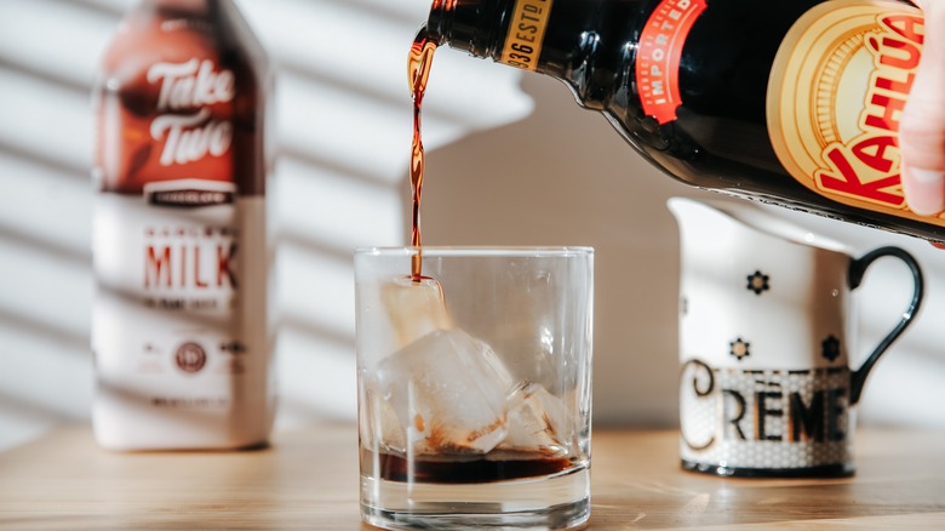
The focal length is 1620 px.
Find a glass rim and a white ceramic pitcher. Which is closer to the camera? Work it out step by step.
Glass rim: at (477, 250), depth ≈ 56.4 cm
White ceramic pitcher: at (768, 343), depth ≈ 67.0 cm
Depths: 56.4 < 67.0
Closer: glass rim
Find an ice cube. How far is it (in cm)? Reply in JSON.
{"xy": [447, 393], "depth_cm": 55.9}
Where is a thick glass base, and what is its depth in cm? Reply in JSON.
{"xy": [480, 504], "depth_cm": 55.0}
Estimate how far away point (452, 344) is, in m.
0.56
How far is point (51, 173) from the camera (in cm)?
81.4
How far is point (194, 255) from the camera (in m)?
0.72
